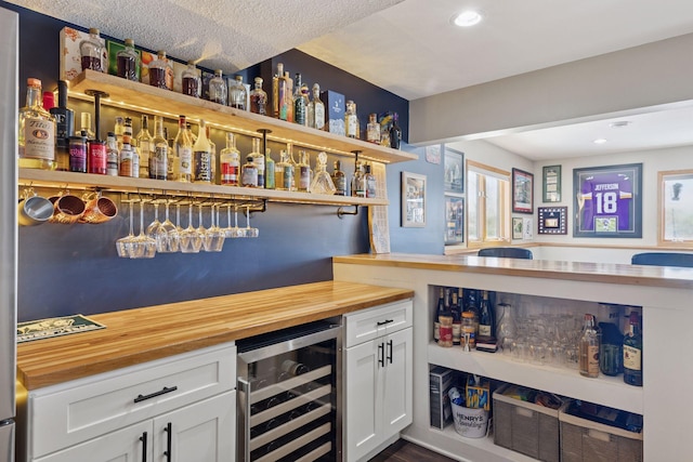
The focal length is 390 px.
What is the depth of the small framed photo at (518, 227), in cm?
587.1
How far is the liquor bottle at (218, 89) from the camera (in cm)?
178.3
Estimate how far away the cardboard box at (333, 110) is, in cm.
236.7
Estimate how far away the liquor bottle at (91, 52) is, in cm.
147.5
